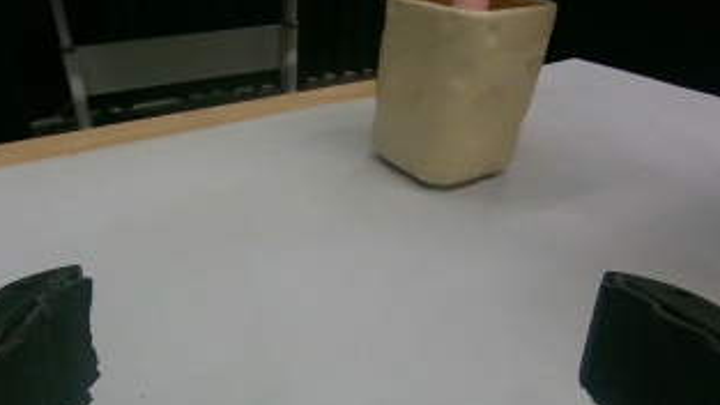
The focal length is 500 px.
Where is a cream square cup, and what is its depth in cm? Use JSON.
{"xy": [461, 63], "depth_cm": 28.7}
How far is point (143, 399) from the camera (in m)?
0.20
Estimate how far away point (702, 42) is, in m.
0.74
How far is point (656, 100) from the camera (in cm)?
49.3
